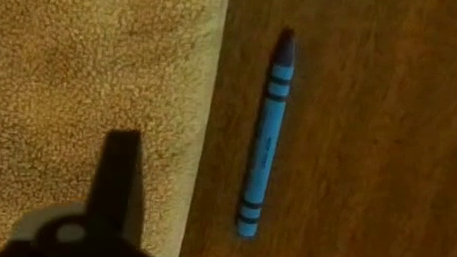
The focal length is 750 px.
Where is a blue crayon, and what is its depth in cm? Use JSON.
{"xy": [285, 56], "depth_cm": 28.0}
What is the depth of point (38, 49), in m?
0.273
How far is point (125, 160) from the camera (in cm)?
14.0
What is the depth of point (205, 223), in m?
0.301
